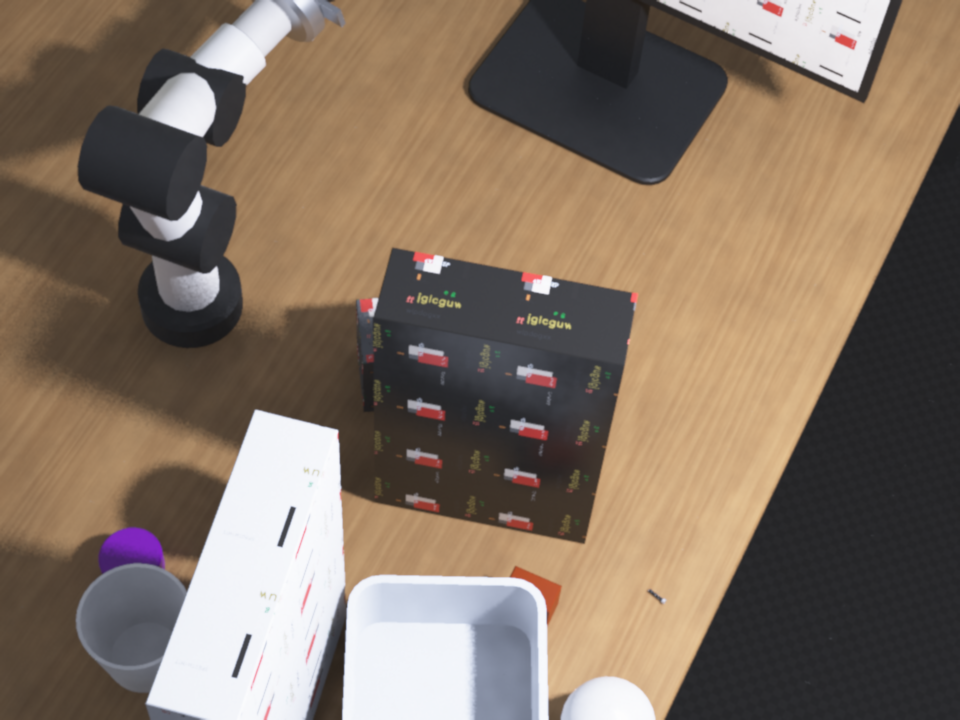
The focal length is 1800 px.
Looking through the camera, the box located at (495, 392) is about 1.33 m away.
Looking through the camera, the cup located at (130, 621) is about 1.45 m away.
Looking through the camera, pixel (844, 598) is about 2.51 m away.
